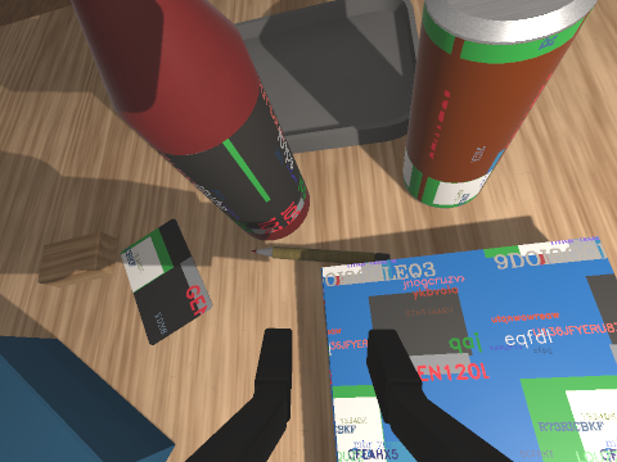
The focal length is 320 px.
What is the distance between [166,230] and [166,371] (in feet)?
0.354

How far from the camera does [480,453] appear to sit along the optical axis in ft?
0.213

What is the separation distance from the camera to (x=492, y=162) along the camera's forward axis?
0.173 meters

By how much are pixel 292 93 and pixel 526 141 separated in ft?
0.600

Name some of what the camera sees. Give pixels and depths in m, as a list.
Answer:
- pen [323, 254]: 0.219 m
- block [39, 408]: 0.170 m
- tray [337, 71]: 0.281 m
- bottle [198, 105]: 0.116 m
- can [478, 87]: 0.122 m
- card [165, 281]: 0.245 m

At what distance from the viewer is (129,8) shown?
0.094m

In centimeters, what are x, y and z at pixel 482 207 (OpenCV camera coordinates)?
(11.4, -1.6, 21.8)

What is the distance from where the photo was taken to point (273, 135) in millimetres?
160

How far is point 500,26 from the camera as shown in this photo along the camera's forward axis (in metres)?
0.103

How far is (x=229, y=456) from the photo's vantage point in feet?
0.205

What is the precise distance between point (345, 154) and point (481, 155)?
0.361 ft

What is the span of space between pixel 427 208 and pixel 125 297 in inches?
9.29

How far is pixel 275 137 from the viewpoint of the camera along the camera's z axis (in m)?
0.164

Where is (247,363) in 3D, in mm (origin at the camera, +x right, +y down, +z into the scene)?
(-41, 88, 212)

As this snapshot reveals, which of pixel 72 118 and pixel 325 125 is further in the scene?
pixel 72 118

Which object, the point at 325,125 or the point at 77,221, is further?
the point at 77,221

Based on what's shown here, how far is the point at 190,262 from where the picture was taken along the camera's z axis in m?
0.246

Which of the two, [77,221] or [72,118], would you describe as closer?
[77,221]
